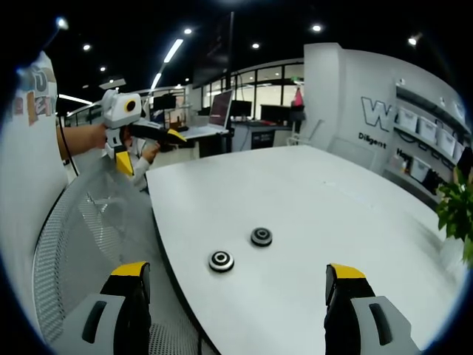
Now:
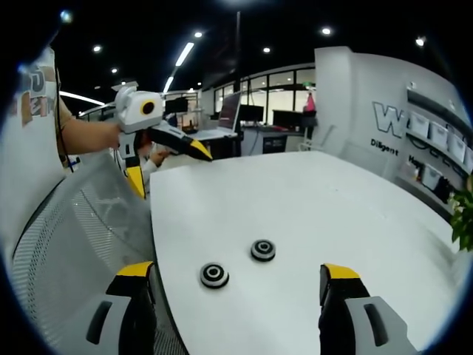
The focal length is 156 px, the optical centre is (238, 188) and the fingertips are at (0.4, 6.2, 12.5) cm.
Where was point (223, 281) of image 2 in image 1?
[229, 265]
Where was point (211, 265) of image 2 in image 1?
[217, 251]
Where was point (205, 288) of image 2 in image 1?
[214, 273]
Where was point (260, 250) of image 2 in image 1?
[259, 236]
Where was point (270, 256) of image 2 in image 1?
[268, 241]
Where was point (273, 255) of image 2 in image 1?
[270, 241]
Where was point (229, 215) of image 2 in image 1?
[227, 207]
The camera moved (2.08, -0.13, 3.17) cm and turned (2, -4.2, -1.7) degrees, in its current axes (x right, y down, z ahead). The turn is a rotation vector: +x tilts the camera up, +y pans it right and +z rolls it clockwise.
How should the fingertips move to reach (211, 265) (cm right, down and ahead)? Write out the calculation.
In image 1: (217, 251)
Lens distortion: too large to triangulate
Depth by eye ~ 21.7 cm
Right of the camera ~ -4.2 cm
Down from the camera ~ 11.8 cm
From the fingertips = (right, down, depth) - fingertips = (-4.2, 11.8, 21.7) - (0.4, 6.2, 12.5) = (-4.6, 5.6, 9.2) cm
If I closed now, would that point be between the fingertips? no
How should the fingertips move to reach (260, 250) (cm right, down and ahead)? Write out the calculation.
In image 1: (259, 236)
Lens distortion: too large to triangulate
Depth by eye ~ 24.5 cm
Right of the camera ~ 3.7 cm
Down from the camera ~ 10.4 cm
From the fingertips = (right, down, depth) - fingertips = (3.7, 10.4, 24.5) - (0.4, 6.2, 12.5) = (3.3, 4.2, 12.0) cm
If I closed now, would that point be between the fingertips? no
